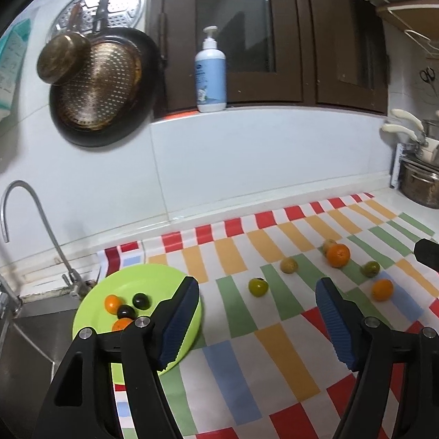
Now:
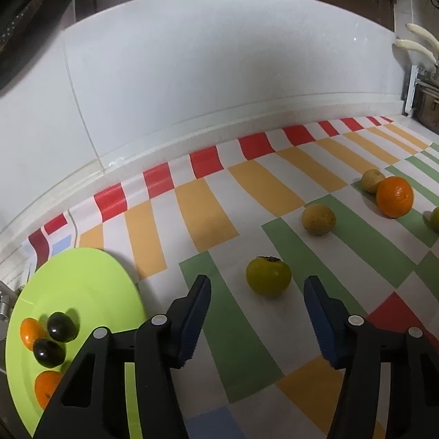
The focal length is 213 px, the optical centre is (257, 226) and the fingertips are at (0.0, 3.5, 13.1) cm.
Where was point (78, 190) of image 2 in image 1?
[150, 230]
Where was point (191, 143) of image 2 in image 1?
[226, 214]
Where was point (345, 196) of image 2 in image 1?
[310, 254]
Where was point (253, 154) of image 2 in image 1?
[262, 225]
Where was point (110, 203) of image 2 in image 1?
[172, 243]
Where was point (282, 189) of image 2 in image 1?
[275, 248]
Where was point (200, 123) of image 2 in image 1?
[233, 201]
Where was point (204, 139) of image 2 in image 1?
[234, 213]
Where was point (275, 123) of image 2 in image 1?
[280, 204]
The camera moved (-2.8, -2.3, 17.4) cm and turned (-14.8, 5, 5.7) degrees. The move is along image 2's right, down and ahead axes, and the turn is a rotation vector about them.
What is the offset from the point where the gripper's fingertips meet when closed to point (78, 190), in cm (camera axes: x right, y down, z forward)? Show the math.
Same point in image 1: (150, 230)
Lens distortion: too large to triangulate
Estimated depth ≈ 19.3 cm
Right of the camera ≈ -22.3 cm
Down from the camera ≈ -4.4 cm
Offset = (right, down, depth) - fingertips = (-22.3, -4.4, 19.3) - (0.0, 3.5, 13.1) = (-22.3, -7.9, 6.2) cm
Would closing now pinch that exact spot? no
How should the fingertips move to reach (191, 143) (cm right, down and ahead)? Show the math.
Same point in image 1: (226, 214)
Lens distortion: too large to triangulate
Estimated depth ≈ 24.8 cm
Right of the camera ≈ -8.4 cm
Down from the camera ≈ -10.6 cm
Offset = (right, down, depth) - fingertips = (-8.4, -10.6, 24.8) - (0.0, 3.5, 13.1) = (-8.4, -14.1, 11.7) cm
Would closing now pinch that exact spot? no
